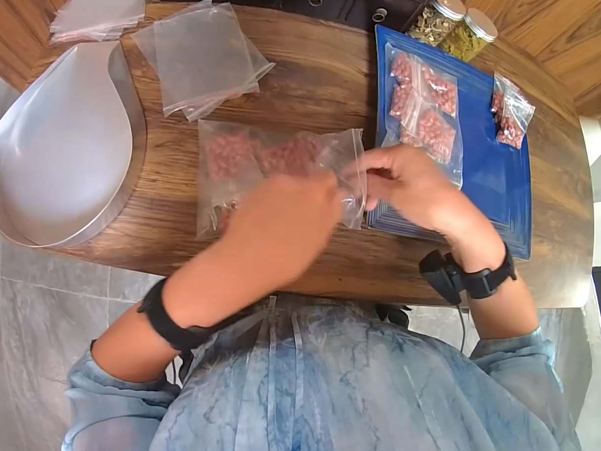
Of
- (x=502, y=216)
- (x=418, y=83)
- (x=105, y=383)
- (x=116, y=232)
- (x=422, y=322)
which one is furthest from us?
(x=422, y=322)

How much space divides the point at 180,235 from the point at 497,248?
333 millimetres

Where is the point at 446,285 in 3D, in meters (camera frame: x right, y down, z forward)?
(0.163, 0.065, 0.308)

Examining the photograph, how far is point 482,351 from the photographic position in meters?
0.303

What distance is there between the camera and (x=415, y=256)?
1.229ft

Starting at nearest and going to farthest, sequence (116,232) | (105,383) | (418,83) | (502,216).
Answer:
(105,383) < (116,232) < (418,83) < (502,216)

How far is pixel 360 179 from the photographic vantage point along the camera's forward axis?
0.291m

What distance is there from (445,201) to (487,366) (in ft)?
0.649

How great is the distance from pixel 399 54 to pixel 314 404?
44.0 centimetres

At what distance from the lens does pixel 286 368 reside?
221 millimetres

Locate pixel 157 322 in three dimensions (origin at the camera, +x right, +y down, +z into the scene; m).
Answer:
(-0.111, 0.076, 0.211)

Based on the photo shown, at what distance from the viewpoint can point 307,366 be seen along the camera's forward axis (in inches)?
9.01

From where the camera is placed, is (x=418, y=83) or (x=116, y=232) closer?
(x=116, y=232)

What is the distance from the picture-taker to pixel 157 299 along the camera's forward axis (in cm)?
21.6

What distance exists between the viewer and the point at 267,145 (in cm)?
33.2

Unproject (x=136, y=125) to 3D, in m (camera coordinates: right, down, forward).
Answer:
(-0.198, -0.126, 0.321)

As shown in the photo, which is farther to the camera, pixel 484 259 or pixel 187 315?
pixel 484 259

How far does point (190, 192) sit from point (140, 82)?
6.83 inches

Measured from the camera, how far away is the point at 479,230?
24.1 cm

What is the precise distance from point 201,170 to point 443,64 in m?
0.413

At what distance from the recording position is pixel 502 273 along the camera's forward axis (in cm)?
25.3

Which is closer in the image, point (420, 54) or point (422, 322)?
point (420, 54)

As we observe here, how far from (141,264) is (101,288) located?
0.869m
